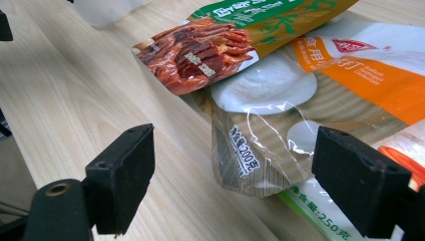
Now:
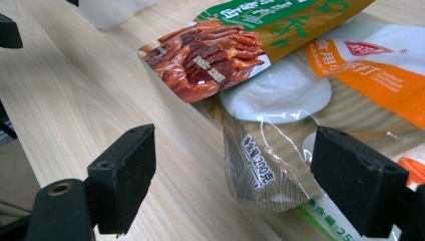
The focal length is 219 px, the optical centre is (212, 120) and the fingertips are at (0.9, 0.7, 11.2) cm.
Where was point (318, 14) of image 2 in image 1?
[307, 13]
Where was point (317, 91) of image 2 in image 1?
[303, 85]
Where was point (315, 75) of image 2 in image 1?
[302, 71]
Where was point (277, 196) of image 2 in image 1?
[261, 183]
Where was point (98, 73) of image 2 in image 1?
[93, 70]
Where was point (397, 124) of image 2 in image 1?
[376, 114]
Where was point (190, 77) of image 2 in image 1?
[182, 72]
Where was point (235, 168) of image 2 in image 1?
[221, 157]
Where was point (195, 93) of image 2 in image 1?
[186, 87]
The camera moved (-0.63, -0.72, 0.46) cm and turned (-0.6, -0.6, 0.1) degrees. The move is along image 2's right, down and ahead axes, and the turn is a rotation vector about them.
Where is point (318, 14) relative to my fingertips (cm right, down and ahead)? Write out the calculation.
In image 1: (307, 13)
Lens distortion: small
Without the rotation = (307, 13) rotated by (0.6, 0.6, -0.1) degrees = (310, 9)
Shift in x = 310 - 318 = -8 px, too small to triangulate
Estimated depth ≈ 21.0 cm
Right of the camera = (x - centre x) * depth / focal length = (318 - 212) * 21.0 / 219 = 10.2 cm
Down from the camera = (y - centre y) * depth / focal length = (14 - 120) * 21.0 / 219 = -10.2 cm
From the fingertips = (right, down, depth) - fingertips = (10.2, -10.2, 21.0) - (0.9, 0.7, 11.2) = (9.3, -10.9, 9.8) cm
Would the fingertips close on that exact spot? no
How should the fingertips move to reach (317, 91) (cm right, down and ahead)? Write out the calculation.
In image 1: (303, 85)
Lens distortion: small
Without the rotation = (303, 85) rotated by (0.6, 0.6, -0.1) degrees = (306, 82)
Shift in x = 306 - 317 = -11 px
Pixels from centre = 306 - 212 = 94 px
Depth = (focal length * move right - pixels from centre * move ahead) / shift = (219 * (-0.63) - 94 * 0.46) / (-11) = (-137.97 - 43.24) / (-11) = -181.21 / (-11) = 16.5 cm
Right of the camera = (x - centre x) * depth / focal length = (317 - 212) * 16.5 / 219 = 7.9 cm
Down from the camera = (y - centre y) * depth / focal length = (91 - 120) * 16.5 / 219 = -2.2 cm
From the fingertips = (right, down, depth) - fingertips = (7.9, -2.2, 16.5) - (0.9, 0.7, 11.2) = (7.0, -2.9, 5.3) cm
Would the fingertips close on that exact spot? no
